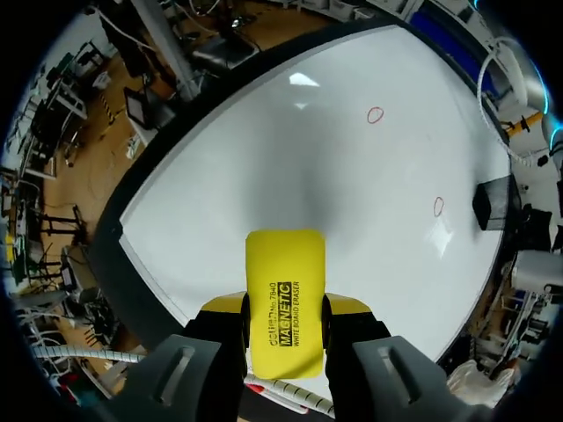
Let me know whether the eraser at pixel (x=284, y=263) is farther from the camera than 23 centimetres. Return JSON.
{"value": false}

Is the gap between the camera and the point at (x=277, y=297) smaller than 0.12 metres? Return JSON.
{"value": true}

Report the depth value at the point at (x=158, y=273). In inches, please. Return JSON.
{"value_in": 7.4}

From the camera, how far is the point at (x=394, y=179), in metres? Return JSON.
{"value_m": 0.206}

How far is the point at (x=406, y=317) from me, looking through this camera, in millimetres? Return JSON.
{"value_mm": 192}

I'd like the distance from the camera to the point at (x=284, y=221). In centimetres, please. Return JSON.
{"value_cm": 19.7}

